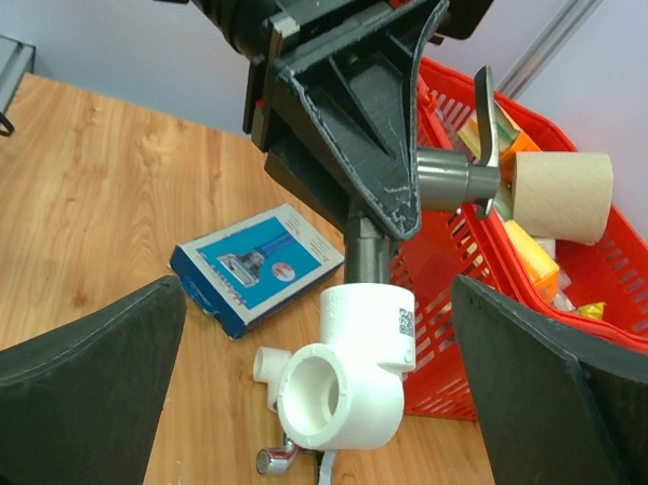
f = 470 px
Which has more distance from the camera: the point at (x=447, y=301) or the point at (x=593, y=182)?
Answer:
the point at (x=593, y=182)
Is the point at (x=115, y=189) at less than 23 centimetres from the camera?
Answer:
nope
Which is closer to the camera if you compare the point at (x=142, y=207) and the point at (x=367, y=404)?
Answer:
the point at (x=367, y=404)
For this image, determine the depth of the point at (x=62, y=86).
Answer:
~61.2 centimetres
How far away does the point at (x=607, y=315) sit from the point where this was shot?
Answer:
~58.2 centimetres
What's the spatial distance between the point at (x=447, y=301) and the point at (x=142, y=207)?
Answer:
~35.8 centimetres
